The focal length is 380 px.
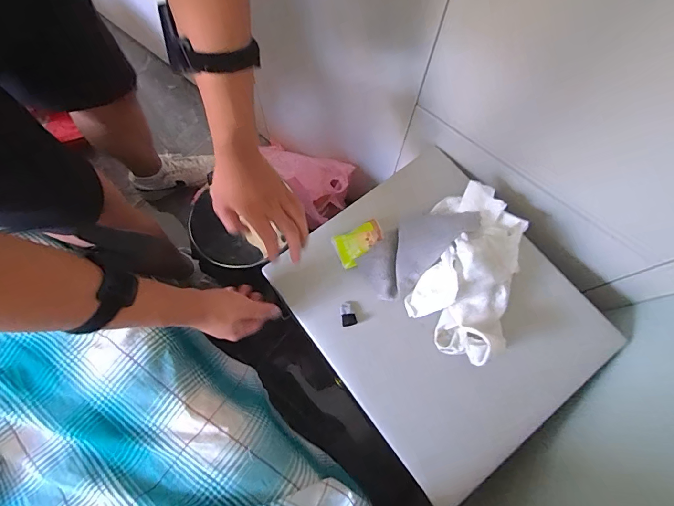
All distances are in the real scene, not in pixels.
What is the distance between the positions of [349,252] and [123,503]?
40.5cm

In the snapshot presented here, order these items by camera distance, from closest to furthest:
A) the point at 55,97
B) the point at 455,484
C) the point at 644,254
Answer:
the point at 455,484 < the point at 644,254 < the point at 55,97

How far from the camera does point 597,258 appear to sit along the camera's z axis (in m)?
0.56

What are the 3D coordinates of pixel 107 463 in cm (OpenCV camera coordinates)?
(-27.7, 25.3, 45.3)

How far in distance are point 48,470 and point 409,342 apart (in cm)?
47.3

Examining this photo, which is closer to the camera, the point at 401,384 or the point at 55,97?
the point at 401,384

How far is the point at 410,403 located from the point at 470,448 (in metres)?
0.09

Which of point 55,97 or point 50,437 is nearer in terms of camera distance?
point 50,437

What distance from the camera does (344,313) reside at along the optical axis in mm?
532

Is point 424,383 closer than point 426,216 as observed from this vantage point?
Yes

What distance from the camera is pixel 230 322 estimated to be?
464 millimetres

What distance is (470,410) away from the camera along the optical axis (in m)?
0.47

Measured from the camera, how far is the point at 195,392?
0.48 meters

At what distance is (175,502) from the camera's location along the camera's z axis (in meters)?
0.43

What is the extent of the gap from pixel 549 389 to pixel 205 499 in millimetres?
444

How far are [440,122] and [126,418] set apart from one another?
59.5 cm

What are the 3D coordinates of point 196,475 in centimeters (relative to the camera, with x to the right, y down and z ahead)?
(-16.6, 26.2, 44.4)

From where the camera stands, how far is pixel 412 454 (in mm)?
471

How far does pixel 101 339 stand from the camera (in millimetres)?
498

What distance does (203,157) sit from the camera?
40.33 inches

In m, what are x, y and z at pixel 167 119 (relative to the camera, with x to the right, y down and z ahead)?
(-0.474, -0.374, 1.050)

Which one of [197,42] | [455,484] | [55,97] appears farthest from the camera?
[55,97]

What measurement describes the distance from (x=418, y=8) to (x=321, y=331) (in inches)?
17.26
